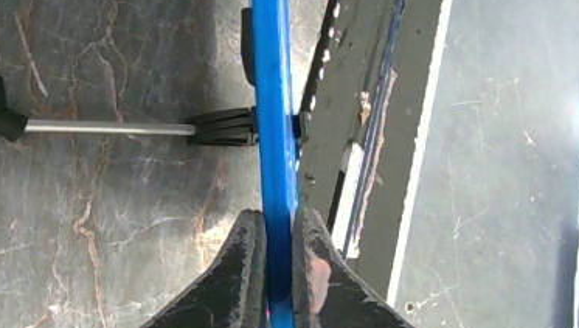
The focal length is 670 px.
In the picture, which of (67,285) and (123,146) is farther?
(123,146)

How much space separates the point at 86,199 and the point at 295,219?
0.568 ft

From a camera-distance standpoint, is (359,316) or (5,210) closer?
(359,316)

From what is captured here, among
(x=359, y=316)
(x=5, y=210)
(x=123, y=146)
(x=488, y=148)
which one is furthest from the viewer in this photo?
(x=488, y=148)

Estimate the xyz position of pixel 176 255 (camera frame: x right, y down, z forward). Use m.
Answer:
(-0.054, 0.043, 0.320)

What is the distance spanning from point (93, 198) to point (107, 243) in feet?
0.07

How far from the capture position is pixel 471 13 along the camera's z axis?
0.57 meters

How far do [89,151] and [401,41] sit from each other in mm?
268

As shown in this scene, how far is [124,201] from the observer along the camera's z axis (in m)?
0.30

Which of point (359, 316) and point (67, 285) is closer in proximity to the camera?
point (359, 316)

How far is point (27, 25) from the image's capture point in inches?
10.48

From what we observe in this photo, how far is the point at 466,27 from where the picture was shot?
559mm

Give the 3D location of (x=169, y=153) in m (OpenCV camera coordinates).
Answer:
(-0.057, -0.005, 0.320)

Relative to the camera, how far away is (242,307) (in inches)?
3.72

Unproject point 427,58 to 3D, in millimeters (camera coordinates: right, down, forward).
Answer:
(105, -80, 507)

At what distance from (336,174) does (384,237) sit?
6.3 centimetres

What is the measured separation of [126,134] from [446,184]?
0.30 metres

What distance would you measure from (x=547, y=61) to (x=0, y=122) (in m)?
0.59

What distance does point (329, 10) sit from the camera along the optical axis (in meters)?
0.42

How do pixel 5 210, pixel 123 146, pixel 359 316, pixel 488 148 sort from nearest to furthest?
pixel 359 316, pixel 5 210, pixel 123 146, pixel 488 148

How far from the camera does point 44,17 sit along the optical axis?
0.892 feet

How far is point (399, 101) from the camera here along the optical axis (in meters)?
0.47

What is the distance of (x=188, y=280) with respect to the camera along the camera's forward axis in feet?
1.07
